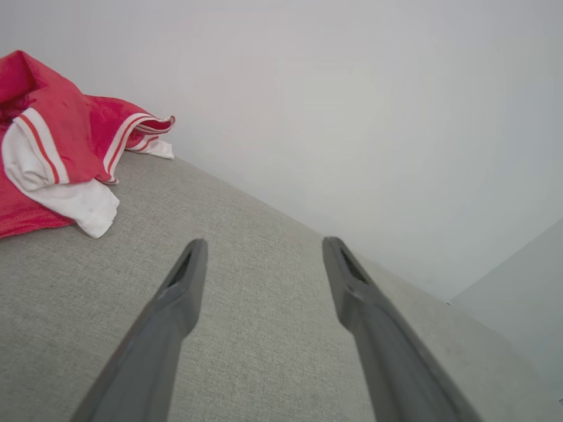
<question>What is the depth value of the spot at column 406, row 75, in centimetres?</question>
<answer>50.6</answer>
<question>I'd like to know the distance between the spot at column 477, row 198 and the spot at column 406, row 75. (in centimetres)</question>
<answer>32.6</answer>
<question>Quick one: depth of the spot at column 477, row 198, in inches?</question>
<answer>25.3</answer>
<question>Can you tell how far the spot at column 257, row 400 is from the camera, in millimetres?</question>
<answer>219</answer>
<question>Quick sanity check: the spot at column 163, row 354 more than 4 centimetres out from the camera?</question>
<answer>Yes</answer>
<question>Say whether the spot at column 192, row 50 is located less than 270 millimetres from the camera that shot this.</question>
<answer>No</answer>
